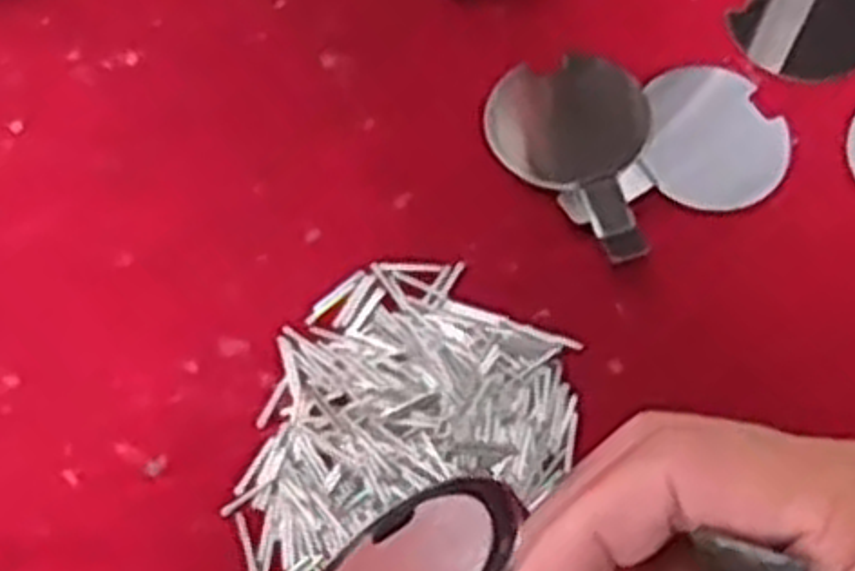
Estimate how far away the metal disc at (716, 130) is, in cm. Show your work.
Edges: (640, 153), (792, 153)
True span ≈ 5.2 cm
Apparent span = 792 - 640 = 152 px
Focal length ≈ 1250 px
Distance = focal length × true span / apparent span = 1250 × 5.2 / 152 = 42.8 cm
